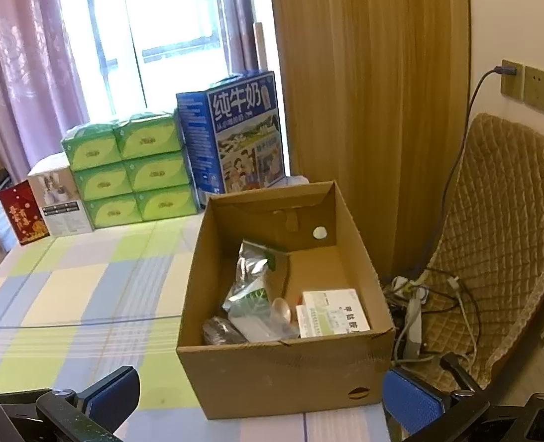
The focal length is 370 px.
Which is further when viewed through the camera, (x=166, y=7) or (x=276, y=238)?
(x=166, y=7)

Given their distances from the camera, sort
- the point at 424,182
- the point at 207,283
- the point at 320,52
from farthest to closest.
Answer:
1. the point at 424,182
2. the point at 320,52
3. the point at 207,283

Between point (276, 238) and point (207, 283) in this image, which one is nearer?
point (207, 283)

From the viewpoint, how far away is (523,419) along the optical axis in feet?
0.20

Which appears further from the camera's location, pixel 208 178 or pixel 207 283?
pixel 208 178

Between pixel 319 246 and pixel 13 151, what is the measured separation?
171.9 cm

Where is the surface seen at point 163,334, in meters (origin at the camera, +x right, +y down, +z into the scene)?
(-0.167, 0.171, 0.534)

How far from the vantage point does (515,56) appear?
65.0 centimetres

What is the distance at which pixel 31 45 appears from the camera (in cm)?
136.9

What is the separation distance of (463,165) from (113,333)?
877mm

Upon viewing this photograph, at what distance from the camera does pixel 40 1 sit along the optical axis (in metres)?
1.26

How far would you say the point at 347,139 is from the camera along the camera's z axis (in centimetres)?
92.7

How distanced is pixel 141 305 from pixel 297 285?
26.8 cm

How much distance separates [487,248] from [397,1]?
622 mm

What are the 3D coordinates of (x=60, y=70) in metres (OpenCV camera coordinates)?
(-0.975, -0.753, 1.465)

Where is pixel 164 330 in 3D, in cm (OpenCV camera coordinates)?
(-16.7, 16.6, 54.3)

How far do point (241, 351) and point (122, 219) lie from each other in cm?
62.0

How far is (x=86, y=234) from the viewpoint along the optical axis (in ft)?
2.76

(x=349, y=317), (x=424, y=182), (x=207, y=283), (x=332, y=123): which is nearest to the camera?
(x=349, y=317)

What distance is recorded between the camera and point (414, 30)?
0.79m

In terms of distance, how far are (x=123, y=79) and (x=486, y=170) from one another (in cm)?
169.2

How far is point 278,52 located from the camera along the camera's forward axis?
80.4cm

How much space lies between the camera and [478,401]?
7.4 centimetres
